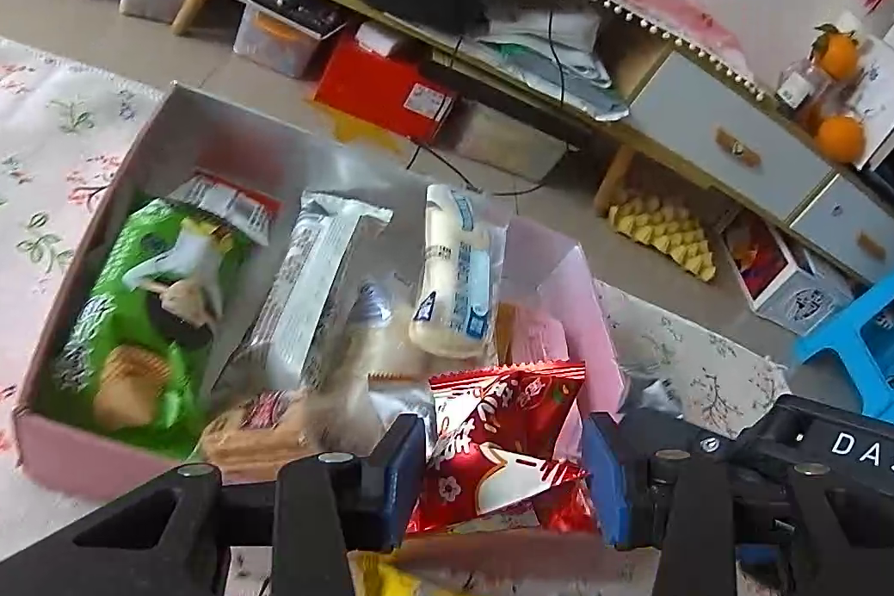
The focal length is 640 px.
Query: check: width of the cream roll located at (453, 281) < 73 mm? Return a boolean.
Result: True
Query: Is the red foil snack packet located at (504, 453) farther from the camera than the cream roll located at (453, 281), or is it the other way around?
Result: The cream roll.
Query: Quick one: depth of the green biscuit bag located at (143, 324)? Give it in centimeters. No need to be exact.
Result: 19 cm.
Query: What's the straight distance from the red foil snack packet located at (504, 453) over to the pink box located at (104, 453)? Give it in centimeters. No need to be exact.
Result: 12 cm.
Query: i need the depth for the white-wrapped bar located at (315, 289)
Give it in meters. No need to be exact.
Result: 0.26 m.
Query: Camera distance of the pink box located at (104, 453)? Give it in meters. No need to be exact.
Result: 0.16 m.
